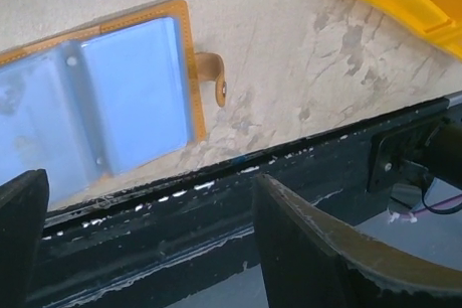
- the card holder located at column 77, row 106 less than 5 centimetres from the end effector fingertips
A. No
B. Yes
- A
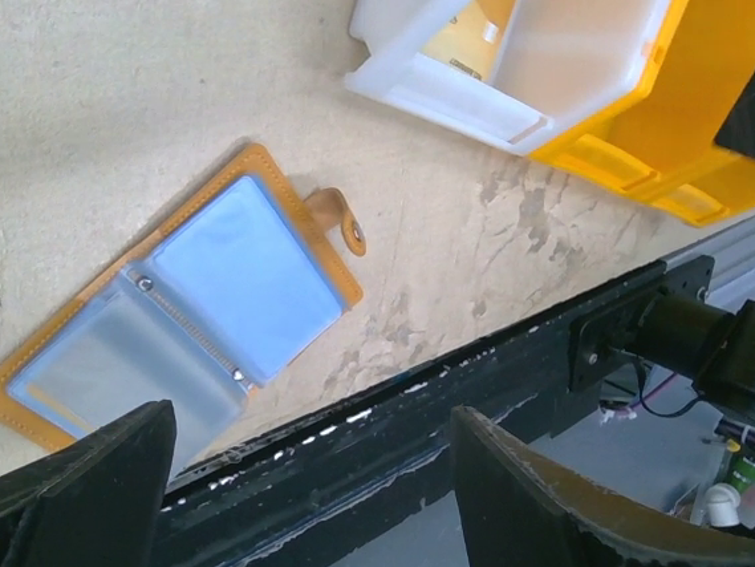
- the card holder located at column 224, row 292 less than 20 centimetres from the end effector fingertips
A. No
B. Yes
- B
